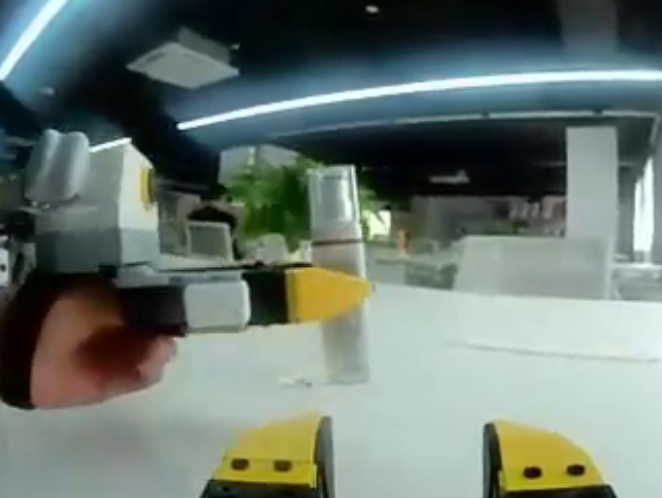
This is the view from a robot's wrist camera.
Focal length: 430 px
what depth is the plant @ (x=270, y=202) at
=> The camera is separated from the plant @ (x=270, y=202) by 97.1 centimeters.
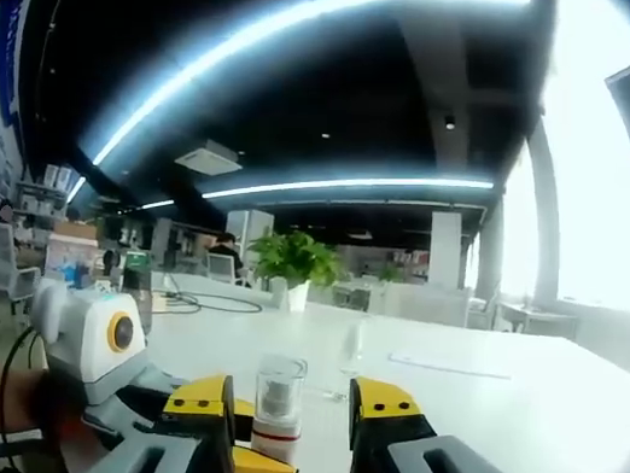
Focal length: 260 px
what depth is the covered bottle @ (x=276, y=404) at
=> The camera is separated from the covered bottle @ (x=276, y=404) by 11.4 centimeters.
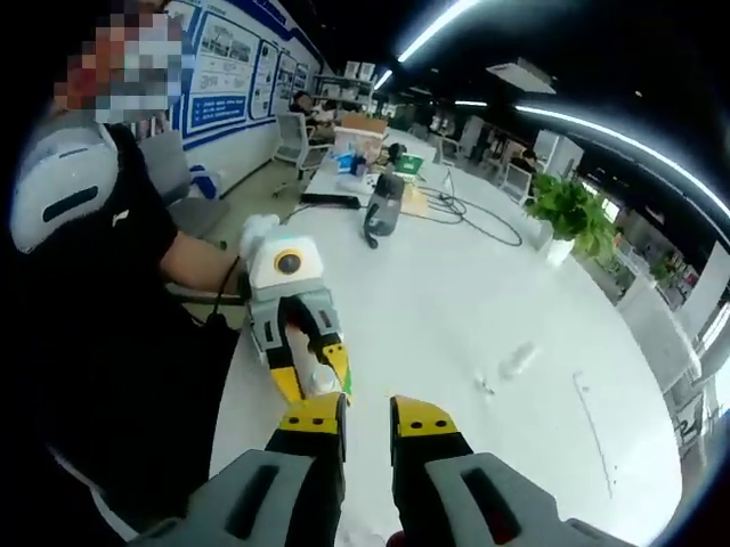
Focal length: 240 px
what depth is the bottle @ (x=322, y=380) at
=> The camera is separated from the bottle @ (x=322, y=380) by 15.3 centimeters.
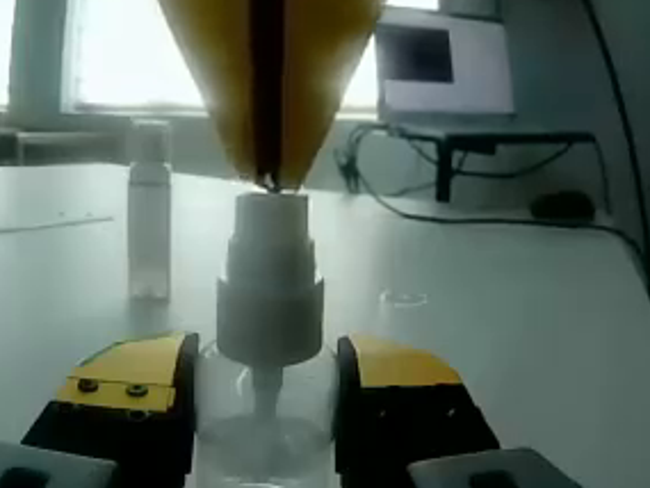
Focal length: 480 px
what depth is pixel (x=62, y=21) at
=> The camera is separated from pixel (x=62, y=21) by 194.9 centimeters.
